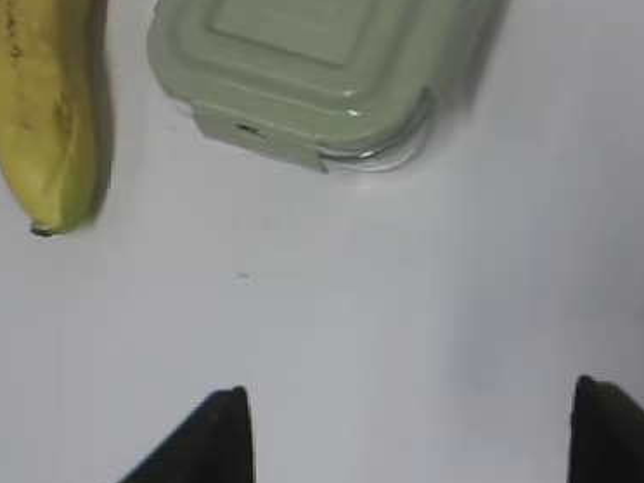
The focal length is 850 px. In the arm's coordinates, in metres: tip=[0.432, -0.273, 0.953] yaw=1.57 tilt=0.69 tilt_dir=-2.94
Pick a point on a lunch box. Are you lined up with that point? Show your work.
Lunch box: pixel (334, 14)
Spot straight below the gripper: (482, 464)
Gap right in the picture ≈ -0.041 m
Gap up in the picture ≈ 0.145 m
Picture right, in the arm's axes = (cos(yaw), sin(yaw)) = (cos(1.57), sin(1.57)) = (0.001, 1.000)
Picture up, in the arm's axes = (-sin(yaw), cos(yaw)) = (-1.000, 0.001)
Move = gap right * picture right + gap up * picture up = -0.041 * (0.001, 1.000) + 0.145 * (-1.000, 0.001) = (-0.145, -0.041) m
Goal = tip + move = (0.432, -0.273) + (-0.145, -0.041) = (0.287, -0.314) m
Length of the move = sqrt((-0.145)^2 + (-0.041)^2) = 0.151 m
Lined up (within 0.02 m)? 0.151 >= 0.02, so no
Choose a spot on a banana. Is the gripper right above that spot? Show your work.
Banana: pixel (51, 57)
Spot straight below the gripper: (482, 464)
Gap right in the picture ≈ -0.159 m
Gap up in the picture ≈ 0.154 m
Picture right, in the arm's axes = (cos(yaw), sin(yaw)) = (cos(1.57), sin(1.57)) = (0.001, 1.000)
Picture up, in the arm's axes = (-sin(yaw), cos(yaw)) = (-1.000, 0.001)
Move = gap right * picture right + gap up * picture up = -0.159 * (0.001, 1.000) + 0.154 * (-1.000, 0.001) = (-0.154, -0.159) m
Goal = tip + move = (0.432, -0.273) + (-0.154, -0.159) = (0.278, -0.432) m
Length of the move = sqrt((-0.154)^2 + (-0.159)^2) = 0.221 m
Lined up (within 0.02 m)? 0.221 >= 0.02, so no
